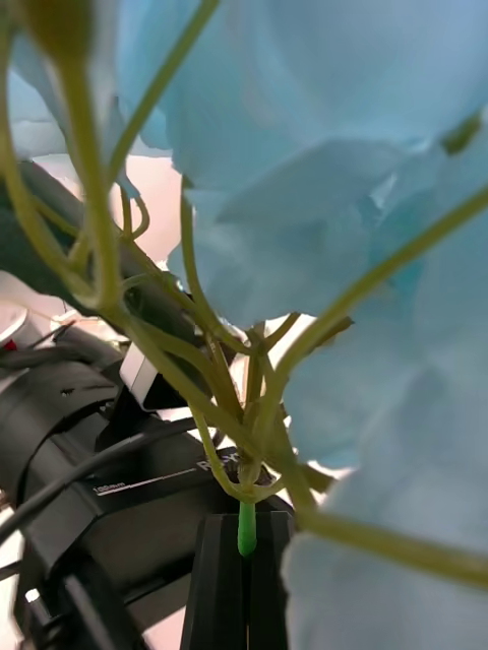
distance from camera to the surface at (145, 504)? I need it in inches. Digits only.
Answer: 5.8
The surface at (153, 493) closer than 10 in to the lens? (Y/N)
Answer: Y
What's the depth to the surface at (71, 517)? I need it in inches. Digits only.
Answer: 5.4
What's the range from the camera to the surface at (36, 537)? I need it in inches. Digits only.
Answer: 5.5
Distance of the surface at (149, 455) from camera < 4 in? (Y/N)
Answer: N
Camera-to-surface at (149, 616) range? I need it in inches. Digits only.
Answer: 6.2
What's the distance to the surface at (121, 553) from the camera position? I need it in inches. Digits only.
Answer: 5.7
